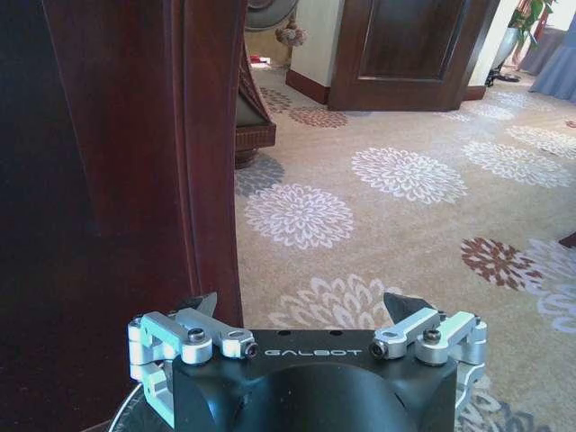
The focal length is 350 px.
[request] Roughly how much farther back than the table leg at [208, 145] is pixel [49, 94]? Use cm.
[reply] 19.3cm
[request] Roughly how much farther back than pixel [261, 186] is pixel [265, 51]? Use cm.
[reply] 118.1cm
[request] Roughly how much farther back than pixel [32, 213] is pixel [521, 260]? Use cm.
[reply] 33.4cm
